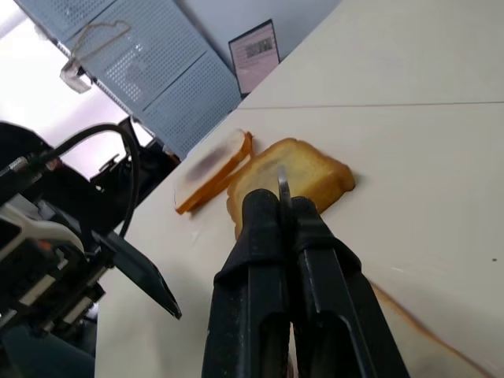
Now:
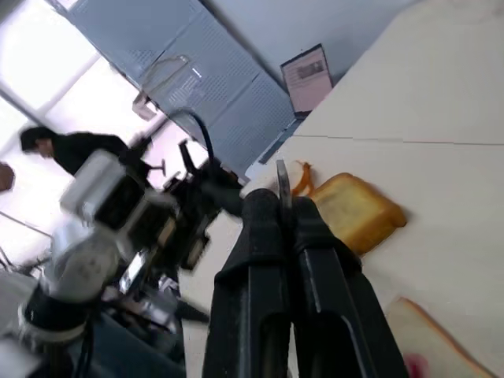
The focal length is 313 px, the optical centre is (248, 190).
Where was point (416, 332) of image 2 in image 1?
hidden
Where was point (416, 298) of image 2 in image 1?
[366, 266]
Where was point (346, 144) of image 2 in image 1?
[292, 113]
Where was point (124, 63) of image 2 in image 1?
[49, 21]
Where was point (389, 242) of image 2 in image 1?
[336, 207]
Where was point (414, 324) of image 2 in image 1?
hidden
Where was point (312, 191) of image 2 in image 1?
[253, 158]
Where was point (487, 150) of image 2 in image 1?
[440, 108]
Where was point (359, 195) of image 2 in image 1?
[304, 158]
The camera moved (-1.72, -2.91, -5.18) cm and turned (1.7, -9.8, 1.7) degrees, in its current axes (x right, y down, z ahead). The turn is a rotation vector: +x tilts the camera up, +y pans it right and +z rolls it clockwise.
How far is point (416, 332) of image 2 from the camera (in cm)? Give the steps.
Same point in image 1: hidden, so can't triangulate
Depth by eye ≈ 20.3 cm
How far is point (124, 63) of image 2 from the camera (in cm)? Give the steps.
Same point in image 1: (49, 21)
Lens distortion: small
Without the rotation = (49, 21) rotated by (-1.7, 9.8, -1.7) degrees = (115, 51)
Parallax in y = 51 - 63 = -12 px
Pixels from centre = 51 - 190 = -139 px
Depth = (focal length · move down - pixels from centre · move ahead) / parallax = (313 · (-2.91) - (-139) · (-5.18)) / (-12) = (-910.83 - 720.02) / (-12) = -1630.85 / (-12) = 135.9 cm
